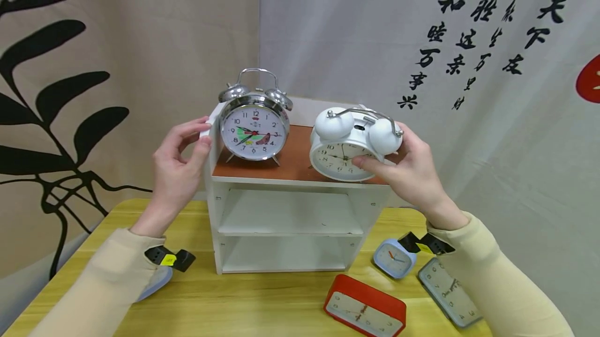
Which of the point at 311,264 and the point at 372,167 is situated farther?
the point at 311,264

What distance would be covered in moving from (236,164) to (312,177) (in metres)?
0.129

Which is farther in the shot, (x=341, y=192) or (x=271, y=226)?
(x=341, y=192)

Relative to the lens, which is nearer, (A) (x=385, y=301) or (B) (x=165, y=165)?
(B) (x=165, y=165)

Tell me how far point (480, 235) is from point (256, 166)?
12.74 inches

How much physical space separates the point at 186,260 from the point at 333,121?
289mm

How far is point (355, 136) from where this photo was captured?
27.5 cm

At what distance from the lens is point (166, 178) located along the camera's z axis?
28.4 cm

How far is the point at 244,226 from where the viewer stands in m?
0.449

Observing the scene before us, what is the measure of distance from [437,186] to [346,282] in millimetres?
303

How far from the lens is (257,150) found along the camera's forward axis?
363mm

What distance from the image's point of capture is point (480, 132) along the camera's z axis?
599 millimetres

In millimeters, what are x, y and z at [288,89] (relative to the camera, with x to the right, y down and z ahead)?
(-38, -211, 538)

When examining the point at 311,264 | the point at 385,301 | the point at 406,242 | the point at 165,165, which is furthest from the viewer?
the point at 311,264

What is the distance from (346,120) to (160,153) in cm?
23.6

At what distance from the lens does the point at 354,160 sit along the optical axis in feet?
0.936

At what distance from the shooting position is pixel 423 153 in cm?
27.4

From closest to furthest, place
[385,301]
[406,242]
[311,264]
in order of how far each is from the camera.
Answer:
[406,242] → [385,301] → [311,264]

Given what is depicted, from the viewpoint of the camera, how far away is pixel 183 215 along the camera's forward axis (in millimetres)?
645

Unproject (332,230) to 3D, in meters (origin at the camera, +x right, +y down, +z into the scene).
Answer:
(0.060, 0.145, 0.480)

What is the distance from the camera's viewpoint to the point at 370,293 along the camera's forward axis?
0.429m

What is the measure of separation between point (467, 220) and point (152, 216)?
0.389 metres

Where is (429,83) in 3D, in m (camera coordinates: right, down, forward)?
(0.297, -0.224, 0.531)
